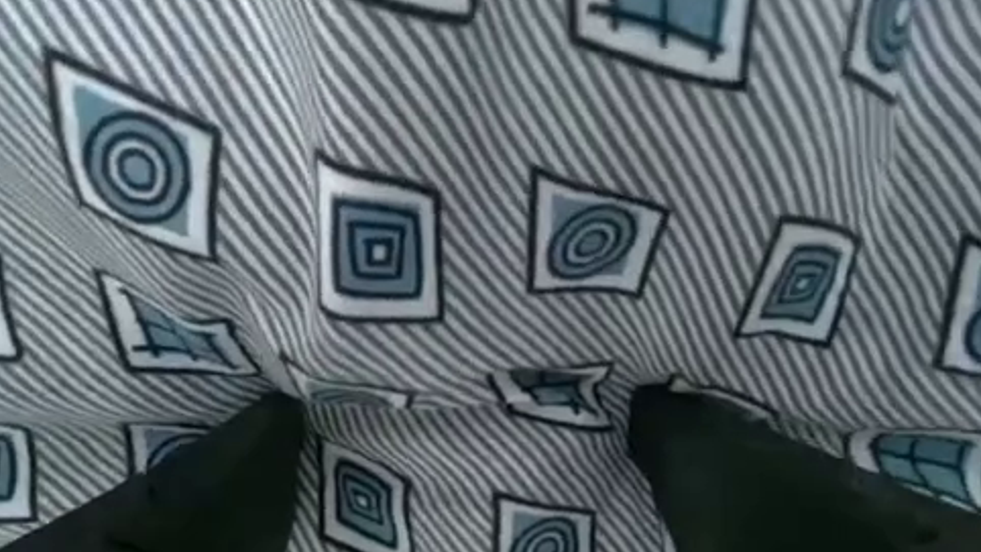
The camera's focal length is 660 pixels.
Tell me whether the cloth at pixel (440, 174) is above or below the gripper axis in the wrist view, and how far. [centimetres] Up by 4.2 centimeters
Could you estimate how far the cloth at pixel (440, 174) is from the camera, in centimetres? 8.1 centimeters
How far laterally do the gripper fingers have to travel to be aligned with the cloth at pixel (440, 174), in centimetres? Left by 0.7 centimeters
